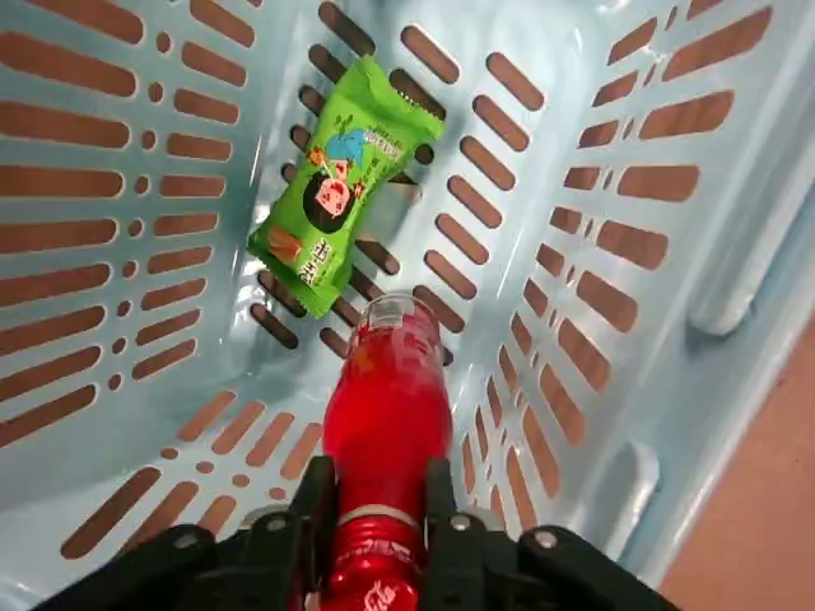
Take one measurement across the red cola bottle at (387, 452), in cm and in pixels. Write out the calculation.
Actual size ≈ 4.1 cm
Edges: (323, 452), (447, 453)
Size in pixels = √((447 - 323)² + (453 - 452)²) = 124 px
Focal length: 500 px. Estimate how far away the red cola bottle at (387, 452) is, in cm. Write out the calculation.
Distance = focal length · actual size / size in pixels = 500 · 4.1 / 124 = 16.5 cm
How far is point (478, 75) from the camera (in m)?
0.259
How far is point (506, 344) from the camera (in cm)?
27.1
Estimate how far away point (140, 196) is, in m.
0.210
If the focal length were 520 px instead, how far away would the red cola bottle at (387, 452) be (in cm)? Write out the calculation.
Distance = focal length · actual size / size in pixels = 520 · 4.1 / 124 = 17.2 cm
